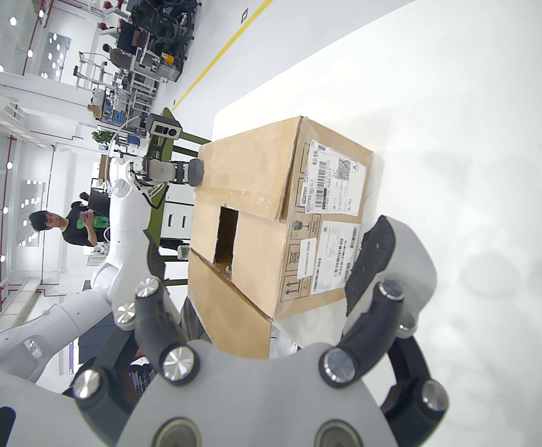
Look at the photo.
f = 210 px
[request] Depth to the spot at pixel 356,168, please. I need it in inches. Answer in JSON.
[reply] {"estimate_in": 11.6}
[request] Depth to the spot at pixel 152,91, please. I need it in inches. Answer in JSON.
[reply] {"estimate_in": 176.2}
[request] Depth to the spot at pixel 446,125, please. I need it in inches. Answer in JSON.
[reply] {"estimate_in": 9.9}
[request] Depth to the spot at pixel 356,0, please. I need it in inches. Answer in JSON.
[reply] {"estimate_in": 42.7}
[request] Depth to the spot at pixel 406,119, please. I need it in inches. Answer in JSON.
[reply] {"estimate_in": 11.3}
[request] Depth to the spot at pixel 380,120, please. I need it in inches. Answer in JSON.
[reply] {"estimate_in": 12.5}
